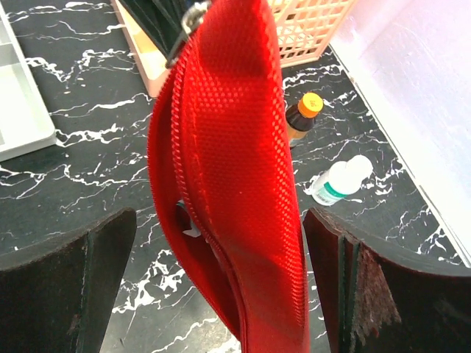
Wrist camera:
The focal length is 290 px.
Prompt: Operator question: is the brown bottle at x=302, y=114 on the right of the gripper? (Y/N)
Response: Y

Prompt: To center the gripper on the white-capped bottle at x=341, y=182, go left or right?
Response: right

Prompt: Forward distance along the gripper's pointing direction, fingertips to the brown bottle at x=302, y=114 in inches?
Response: approximately 8.8 inches

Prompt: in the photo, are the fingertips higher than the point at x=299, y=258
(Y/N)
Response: Y

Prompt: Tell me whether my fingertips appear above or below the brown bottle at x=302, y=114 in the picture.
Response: below

